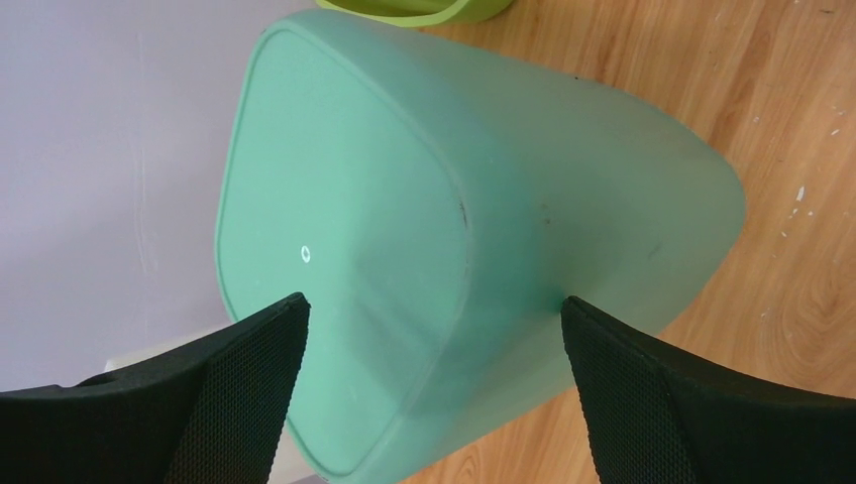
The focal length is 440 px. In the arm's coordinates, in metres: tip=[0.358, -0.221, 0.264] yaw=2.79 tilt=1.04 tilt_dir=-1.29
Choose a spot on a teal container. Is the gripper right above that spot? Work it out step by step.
Teal container: at (458, 187)
Spot straight below the gripper: (433, 300)
Gap right in the image: about 0.018 m
Gap up in the image: about 0.038 m
Image right, in the arm's axes = (cos(yaw), sin(yaw)) = (cos(2.79), sin(2.79)) = (-0.939, 0.344)
Image up, in the arm's axes = (-sin(yaw), cos(yaw)) = (-0.344, -0.939)
Move = gap right * image right + gap up * image up = 0.018 * (-0.939, 0.344) + 0.038 * (-0.344, -0.939) = (-0.030, -0.029) m
New position = tip + move = (0.358, -0.221) + (-0.030, -0.029) = (0.328, -0.250) m
Distance to move = sqrt((-0.030)^2 + (-0.029)^2) = 0.042 m
Lined up (within 0.02 m)? 0.042 >= 0.02, so no
